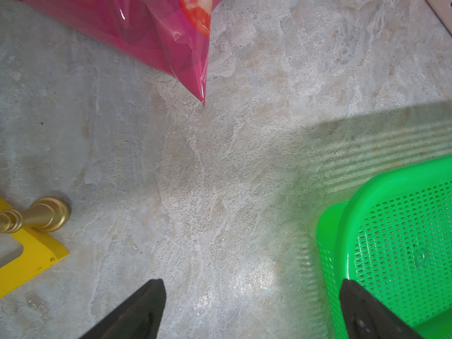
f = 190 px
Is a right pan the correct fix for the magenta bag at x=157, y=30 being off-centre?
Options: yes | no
no
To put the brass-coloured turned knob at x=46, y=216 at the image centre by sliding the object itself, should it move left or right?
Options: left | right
right
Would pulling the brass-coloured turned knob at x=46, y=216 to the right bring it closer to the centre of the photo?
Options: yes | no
yes
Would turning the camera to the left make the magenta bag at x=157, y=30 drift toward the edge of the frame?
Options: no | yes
no
